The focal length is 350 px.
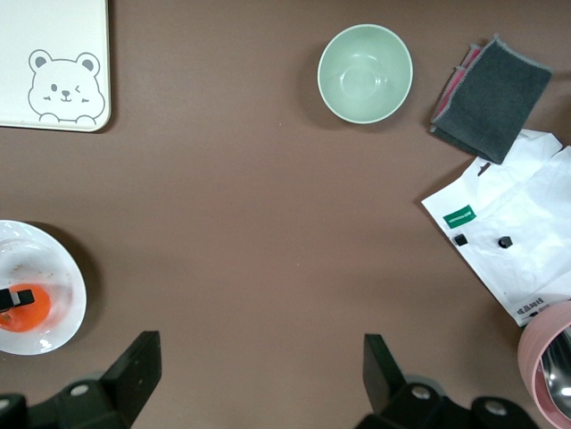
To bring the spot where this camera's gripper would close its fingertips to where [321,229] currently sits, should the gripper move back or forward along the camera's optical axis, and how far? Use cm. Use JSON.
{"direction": "forward", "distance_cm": 37.3}

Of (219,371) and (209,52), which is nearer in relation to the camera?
(209,52)

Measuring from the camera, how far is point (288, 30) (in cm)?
48.5

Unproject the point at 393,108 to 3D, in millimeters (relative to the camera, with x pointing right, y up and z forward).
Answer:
(141, 143, 458)

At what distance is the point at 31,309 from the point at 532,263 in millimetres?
780

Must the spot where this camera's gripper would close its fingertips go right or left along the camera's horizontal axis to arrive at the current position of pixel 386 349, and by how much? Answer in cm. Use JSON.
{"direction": "right", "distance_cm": 4.9}

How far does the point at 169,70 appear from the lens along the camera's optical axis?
0.50m

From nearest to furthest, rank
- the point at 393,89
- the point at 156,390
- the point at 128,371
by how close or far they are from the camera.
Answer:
the point at 128,371, the point at 393,89, the point at 156,390

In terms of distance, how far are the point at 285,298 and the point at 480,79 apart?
0.43 m

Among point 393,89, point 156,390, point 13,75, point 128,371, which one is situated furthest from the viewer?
point 156,390

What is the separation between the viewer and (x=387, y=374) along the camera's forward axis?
0.380ft

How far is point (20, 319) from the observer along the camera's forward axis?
52.6cm

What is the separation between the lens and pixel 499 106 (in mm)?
476

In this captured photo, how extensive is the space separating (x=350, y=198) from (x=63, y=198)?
0.45 m

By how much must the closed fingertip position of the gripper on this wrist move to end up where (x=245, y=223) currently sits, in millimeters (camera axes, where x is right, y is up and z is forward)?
(-55, 47, 377)

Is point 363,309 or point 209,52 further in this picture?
point 363,309

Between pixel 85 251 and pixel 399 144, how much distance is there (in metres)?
0.53

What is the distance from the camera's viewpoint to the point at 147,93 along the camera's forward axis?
1.668 feet

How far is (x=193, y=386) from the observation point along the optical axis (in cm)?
60.1

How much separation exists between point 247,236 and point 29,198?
354mm

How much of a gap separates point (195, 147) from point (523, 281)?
546 mm

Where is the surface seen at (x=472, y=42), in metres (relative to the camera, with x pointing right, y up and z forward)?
(0.258, 0.242, 0.477)

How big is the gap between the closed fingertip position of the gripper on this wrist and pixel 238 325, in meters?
0.43

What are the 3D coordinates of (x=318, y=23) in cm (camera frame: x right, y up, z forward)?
(4.4, 26.9, 48.1)

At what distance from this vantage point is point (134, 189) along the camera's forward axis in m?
0.54

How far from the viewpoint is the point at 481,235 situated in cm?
52.1

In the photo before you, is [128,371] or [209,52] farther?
[209,52]
